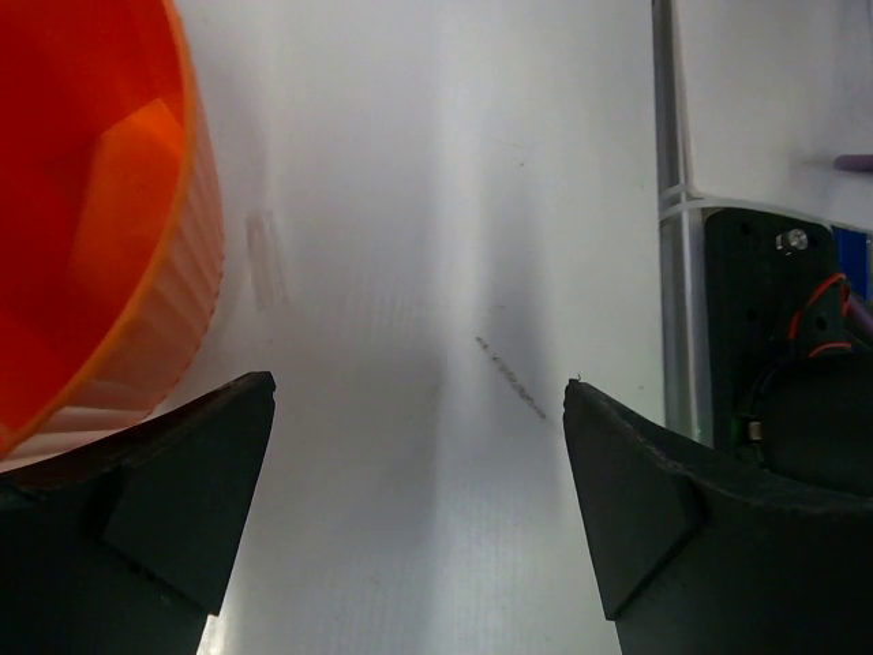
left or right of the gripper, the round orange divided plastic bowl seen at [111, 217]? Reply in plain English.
The round orange divided plastic bowl seen at [111, 217] is positioned to the gripper's left.
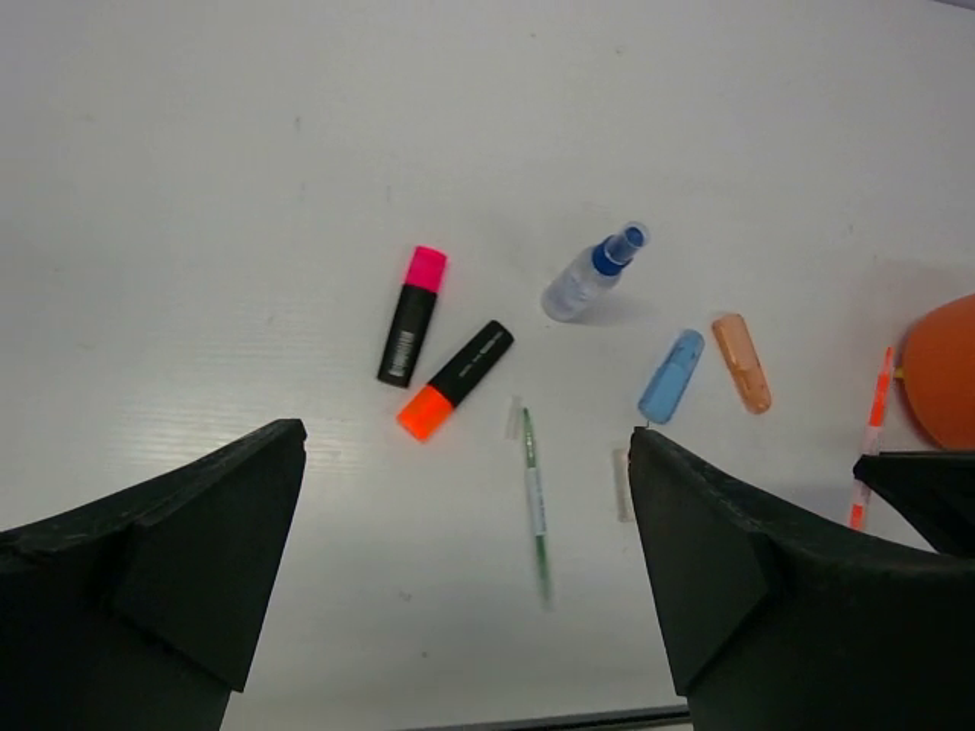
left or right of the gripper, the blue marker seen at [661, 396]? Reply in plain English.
The blue marker seen at [661, 396] is positioned to the gripper's right.
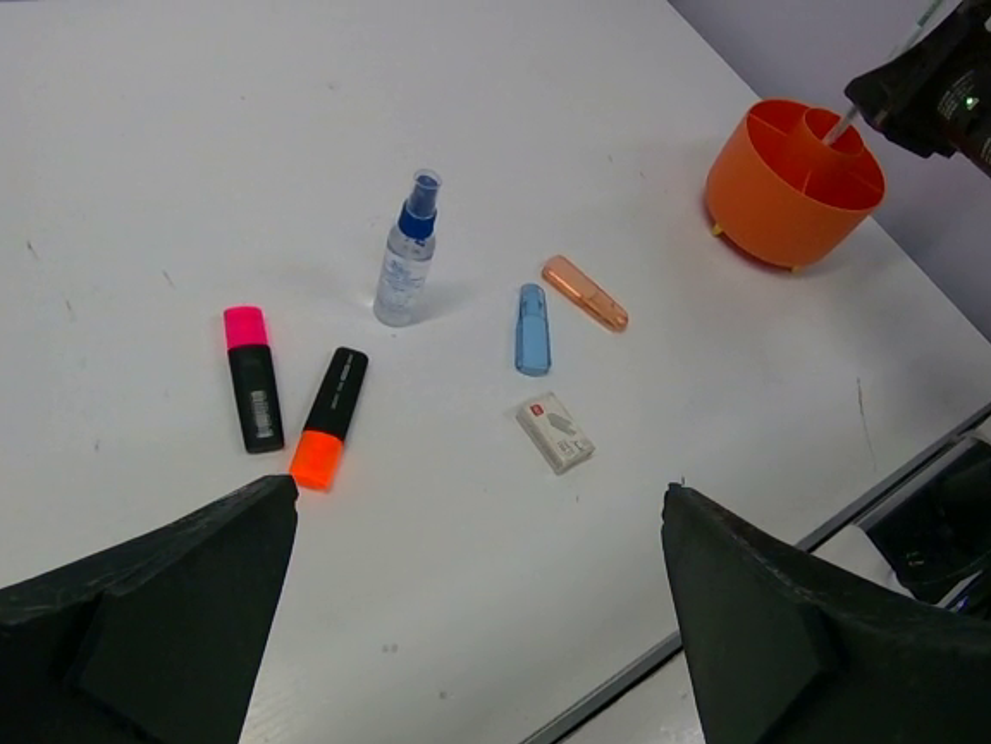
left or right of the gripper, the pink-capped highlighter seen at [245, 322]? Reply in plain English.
The pink-capped highlighter seen at [245, 322] is positioned to the gripper's left.
